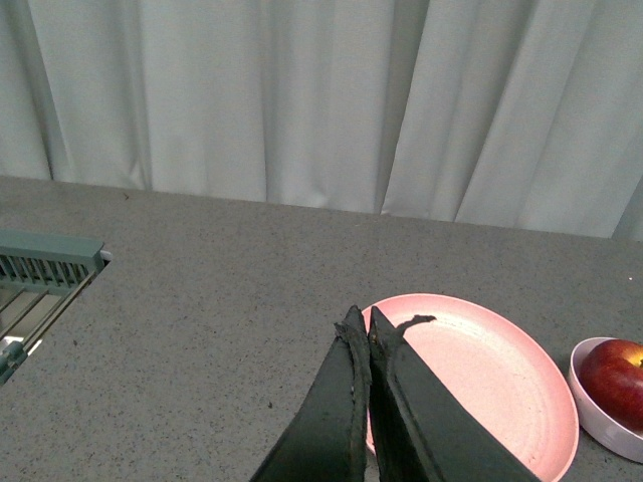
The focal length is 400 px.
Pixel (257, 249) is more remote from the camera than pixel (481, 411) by 21 centimeters.
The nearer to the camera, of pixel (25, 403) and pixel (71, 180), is pixel (25, 403).
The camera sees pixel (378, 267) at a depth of 57 centimeters.
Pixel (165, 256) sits 57 centimeters from the camera.
